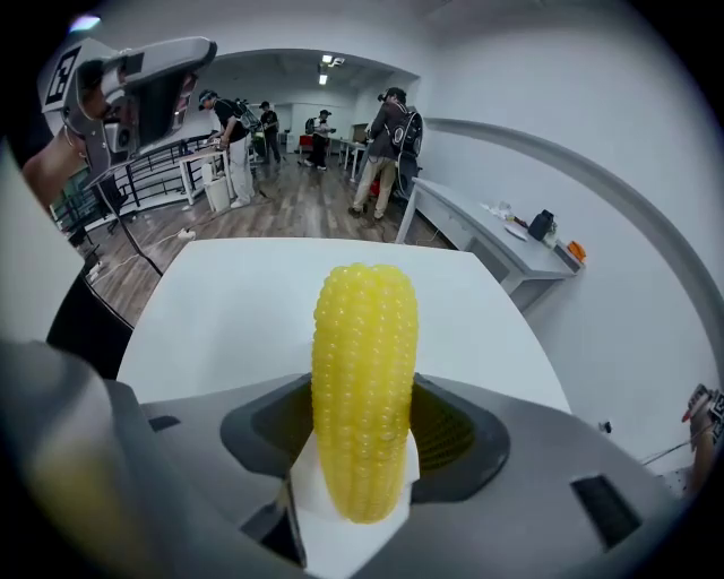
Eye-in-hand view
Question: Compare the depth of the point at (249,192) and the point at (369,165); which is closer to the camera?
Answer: The point at (369,165), it seems.

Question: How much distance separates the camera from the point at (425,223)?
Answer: It's roughly 2.46 meters from the lens.

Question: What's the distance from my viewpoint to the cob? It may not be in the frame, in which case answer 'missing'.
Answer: I'd estimate 0.07 meters.

